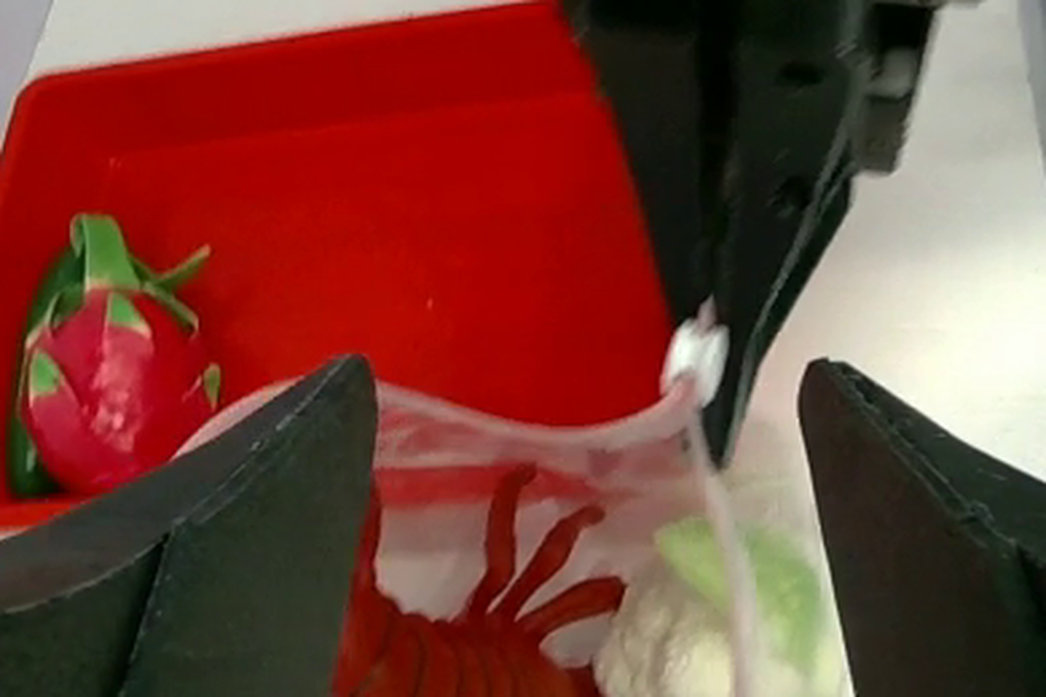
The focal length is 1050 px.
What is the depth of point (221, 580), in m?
0.090
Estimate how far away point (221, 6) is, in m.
0.767
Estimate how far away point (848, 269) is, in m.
0.573
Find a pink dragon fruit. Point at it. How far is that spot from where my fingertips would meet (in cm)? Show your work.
Where the fingertips would meet: pixel (596, 392), depth ≈ 14.9 cm
Pink dragon fruit: pixel (111, 368), depth ≈ 53.5 cm
Ahead = object depth - fingertip depth = 53.5 - 14.9 = 38.6 cm
Right of the fingertips ≈ -25.5 cm
Down from the fingertips ≈ 3.8 cm
Total distance = sqrt(ahead^2 + right^2 + down^2) = sqrt(38.6^2 + (-25.5)^2 + 3.8^2) = 46.4 cm
